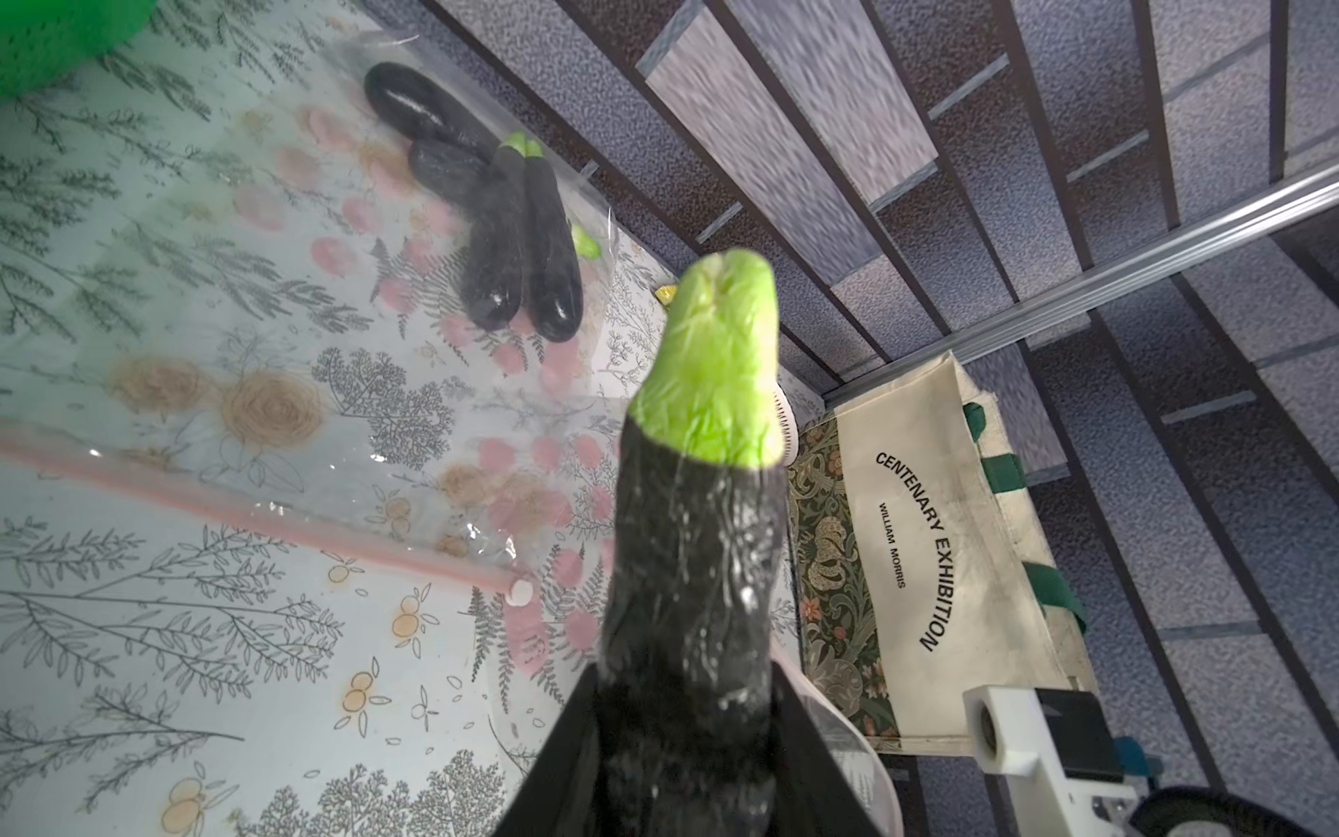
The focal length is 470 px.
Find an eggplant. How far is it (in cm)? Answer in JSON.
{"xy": [696, 566], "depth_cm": 6.9}
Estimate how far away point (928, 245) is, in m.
0.60
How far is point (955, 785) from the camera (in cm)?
54.0
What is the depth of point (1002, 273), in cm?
63.7
